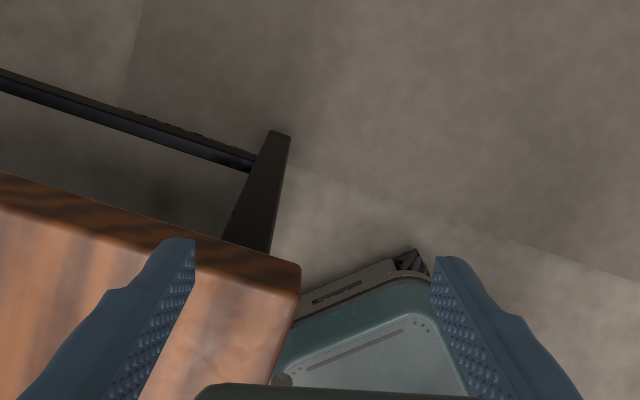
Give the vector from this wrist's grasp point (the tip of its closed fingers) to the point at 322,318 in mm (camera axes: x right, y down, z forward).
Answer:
(8, 260, 997)

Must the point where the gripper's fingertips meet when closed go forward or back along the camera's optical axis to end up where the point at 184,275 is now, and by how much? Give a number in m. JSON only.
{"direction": "back", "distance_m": 0.020}

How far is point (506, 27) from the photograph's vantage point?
114.5 centimetres

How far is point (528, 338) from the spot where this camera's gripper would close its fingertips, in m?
0.072

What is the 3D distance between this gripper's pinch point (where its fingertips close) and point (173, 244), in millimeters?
47

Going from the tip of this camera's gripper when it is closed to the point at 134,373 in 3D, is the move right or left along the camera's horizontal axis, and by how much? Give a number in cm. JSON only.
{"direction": "left", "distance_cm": 3.9}

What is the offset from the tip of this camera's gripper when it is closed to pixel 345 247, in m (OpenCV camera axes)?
(0.071, 0.106, 1.157)

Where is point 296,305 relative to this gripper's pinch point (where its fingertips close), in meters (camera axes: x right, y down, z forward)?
(-0.018, 0.067, 0.251)

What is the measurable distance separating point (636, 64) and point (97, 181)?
54.04 inches

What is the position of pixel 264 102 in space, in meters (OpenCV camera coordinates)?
(-0.136, -0.238, 1.187)

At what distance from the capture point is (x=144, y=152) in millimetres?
1232

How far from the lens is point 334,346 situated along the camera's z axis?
44.06 inches

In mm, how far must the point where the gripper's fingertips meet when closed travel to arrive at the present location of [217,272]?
258

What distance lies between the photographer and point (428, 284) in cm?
116.0

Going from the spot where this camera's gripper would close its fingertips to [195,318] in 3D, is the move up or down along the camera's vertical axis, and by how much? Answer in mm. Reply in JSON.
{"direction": "down", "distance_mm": 78}

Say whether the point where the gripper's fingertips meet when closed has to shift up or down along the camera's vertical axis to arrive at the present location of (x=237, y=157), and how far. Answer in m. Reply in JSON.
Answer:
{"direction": "up", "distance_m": 0.108}

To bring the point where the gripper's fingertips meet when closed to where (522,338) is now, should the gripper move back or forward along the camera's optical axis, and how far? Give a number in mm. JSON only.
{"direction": "back", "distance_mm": 48}

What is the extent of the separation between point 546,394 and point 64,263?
1.295ft

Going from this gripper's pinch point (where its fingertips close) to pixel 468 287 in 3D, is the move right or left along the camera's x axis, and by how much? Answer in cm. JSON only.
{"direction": "right", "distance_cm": 4.6}

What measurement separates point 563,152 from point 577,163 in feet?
0.165
